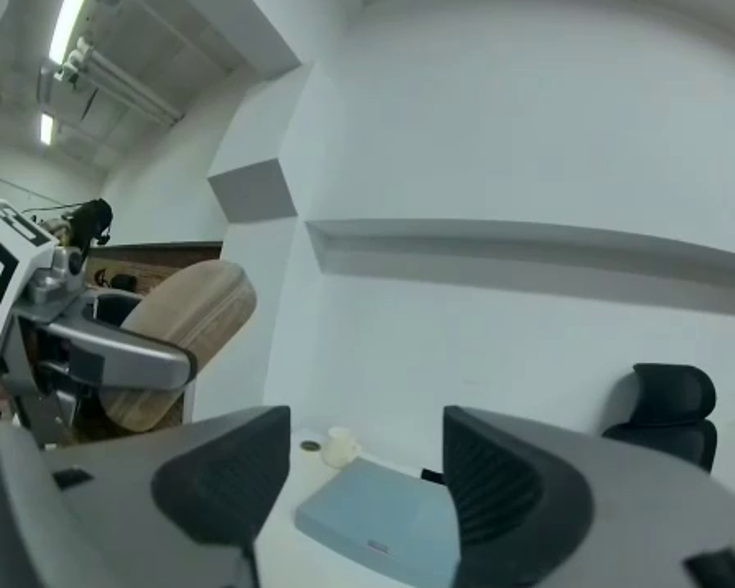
how much farther the point at 502,278 is than the point at 460,445 (millimetres): 654
the point at 529,196 distance from viewpoint (millimetres): 584
camera depth of the point at 302,491 (millimetres): 485
measured distance the point at 302,491 to the point at 460,445 (millimetres): 607
distance from camera to the point at 143,156 (millimetres): 2100
more distant: the point at 443,66 or the point at 182,173: point at 182,173
